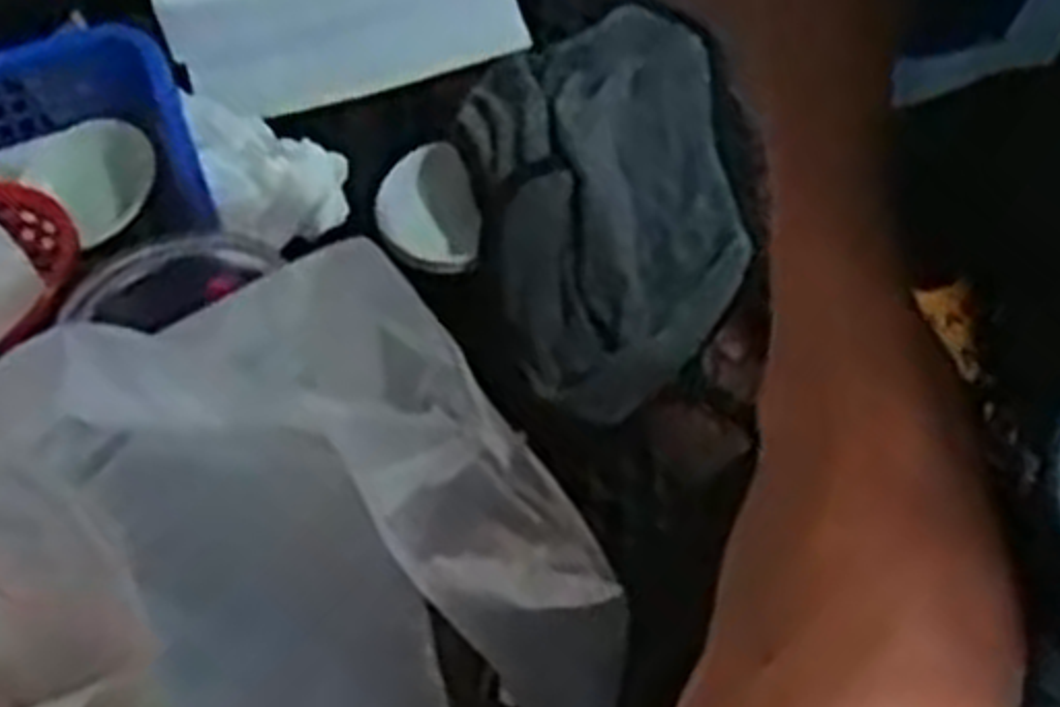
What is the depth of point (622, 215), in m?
0.754
